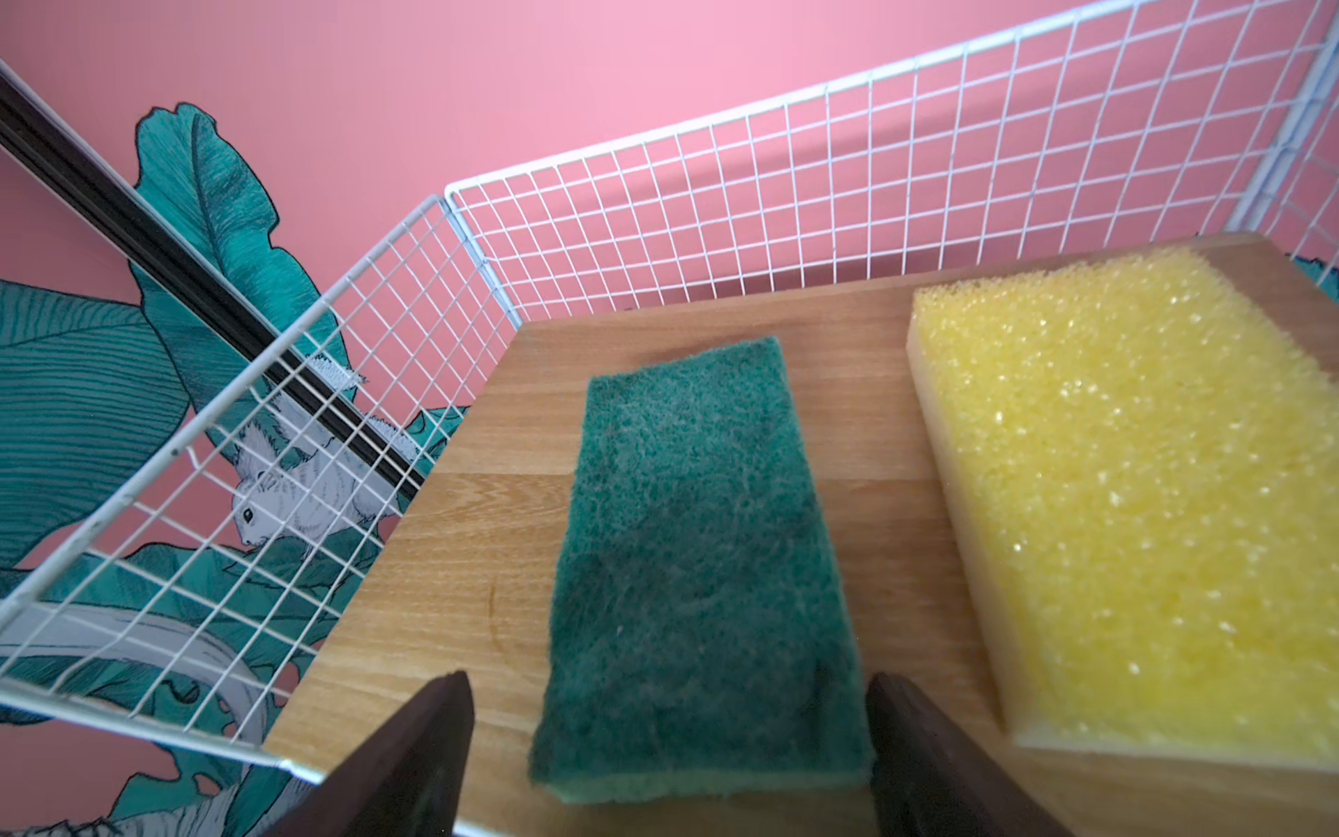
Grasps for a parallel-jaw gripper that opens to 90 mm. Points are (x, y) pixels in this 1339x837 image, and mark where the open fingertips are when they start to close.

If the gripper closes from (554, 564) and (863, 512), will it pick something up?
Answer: Yes

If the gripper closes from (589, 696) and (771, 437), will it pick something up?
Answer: No

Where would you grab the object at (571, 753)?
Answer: [[563, 511], [838, 476]]

